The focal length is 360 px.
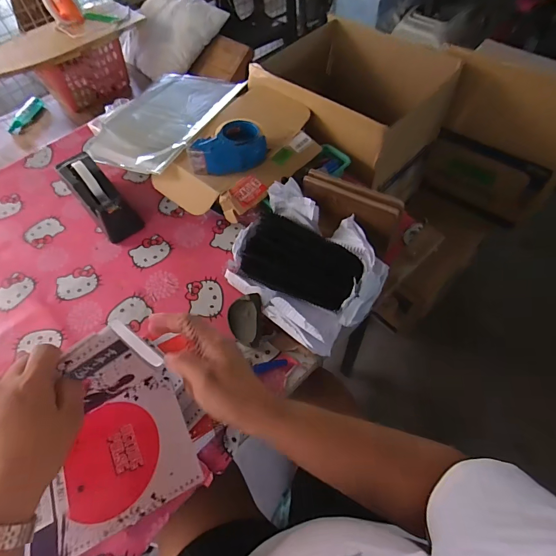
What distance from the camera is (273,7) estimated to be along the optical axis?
2238mm

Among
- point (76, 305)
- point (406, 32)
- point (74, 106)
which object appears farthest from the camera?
point (406, 32)

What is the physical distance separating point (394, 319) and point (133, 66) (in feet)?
5.340

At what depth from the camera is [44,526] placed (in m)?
0.375

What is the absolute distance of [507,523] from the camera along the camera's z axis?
229 millimetres

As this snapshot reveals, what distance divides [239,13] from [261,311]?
6.701 ft

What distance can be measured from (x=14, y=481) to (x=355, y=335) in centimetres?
95.6

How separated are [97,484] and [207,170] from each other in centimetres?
58.8

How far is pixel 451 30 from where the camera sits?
175.0 centimetres

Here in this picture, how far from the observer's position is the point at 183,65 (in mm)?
1601

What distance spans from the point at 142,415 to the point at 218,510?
9.58 inches

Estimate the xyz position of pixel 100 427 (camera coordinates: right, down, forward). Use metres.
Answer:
(-0.211, 0.177, 0.427)

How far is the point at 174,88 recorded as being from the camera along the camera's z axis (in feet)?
3.208

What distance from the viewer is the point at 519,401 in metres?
1.084

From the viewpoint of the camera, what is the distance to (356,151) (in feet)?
2.758

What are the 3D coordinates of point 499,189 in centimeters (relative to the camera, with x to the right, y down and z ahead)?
(66.5, -26.5, 108.3)

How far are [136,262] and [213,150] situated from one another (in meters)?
0.277

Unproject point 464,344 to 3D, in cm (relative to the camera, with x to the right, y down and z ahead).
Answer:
(61.3, 21.8, 118.4)

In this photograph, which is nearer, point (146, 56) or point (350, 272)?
point (350, 272)

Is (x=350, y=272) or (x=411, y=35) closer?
(x=350, y=272)

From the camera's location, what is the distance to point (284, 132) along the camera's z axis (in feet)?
2.695

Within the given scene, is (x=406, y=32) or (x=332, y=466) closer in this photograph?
(x=332, y=466)

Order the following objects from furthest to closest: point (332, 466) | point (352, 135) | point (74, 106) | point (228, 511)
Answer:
point (74, 106) → point (352, 135) → point (228, 511) → point (332, 466)
